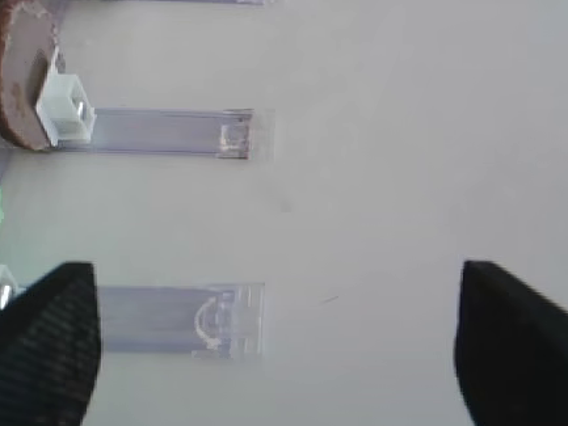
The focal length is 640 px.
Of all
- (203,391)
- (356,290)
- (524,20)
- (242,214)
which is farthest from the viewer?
(524,20)

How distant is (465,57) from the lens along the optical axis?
0.447 m

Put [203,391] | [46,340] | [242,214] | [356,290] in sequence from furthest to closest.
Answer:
[242,214]
[356,290]
[203,391]
[46,340]

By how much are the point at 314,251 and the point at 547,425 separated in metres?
0.274

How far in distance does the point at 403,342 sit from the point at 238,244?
0.104 m

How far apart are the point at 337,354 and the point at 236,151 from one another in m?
0.143

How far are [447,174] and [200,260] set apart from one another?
158 millimetres

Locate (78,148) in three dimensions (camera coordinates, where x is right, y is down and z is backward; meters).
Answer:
(-0.130, -0.041, -0.401)

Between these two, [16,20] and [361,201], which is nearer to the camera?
[16,20]

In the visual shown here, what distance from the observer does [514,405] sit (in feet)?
0.326

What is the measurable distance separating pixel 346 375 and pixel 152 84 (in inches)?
9.18

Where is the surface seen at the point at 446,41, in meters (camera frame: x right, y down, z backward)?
(0.117, -0.124, -0.456)

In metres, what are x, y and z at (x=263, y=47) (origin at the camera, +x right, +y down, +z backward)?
(-0.015, -0.118, -0.452)

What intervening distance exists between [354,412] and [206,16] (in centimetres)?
30.2

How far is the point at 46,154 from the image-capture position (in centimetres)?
40.0

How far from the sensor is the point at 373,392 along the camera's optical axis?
320 mm

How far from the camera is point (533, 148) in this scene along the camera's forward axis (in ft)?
1.316

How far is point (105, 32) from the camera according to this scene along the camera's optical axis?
1.513 ft

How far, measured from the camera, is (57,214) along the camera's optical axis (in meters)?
0.376

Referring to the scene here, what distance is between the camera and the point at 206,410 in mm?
316

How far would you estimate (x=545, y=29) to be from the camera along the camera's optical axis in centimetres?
46.3

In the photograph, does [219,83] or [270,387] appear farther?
[219,83]

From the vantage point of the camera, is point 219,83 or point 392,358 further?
point 219,83
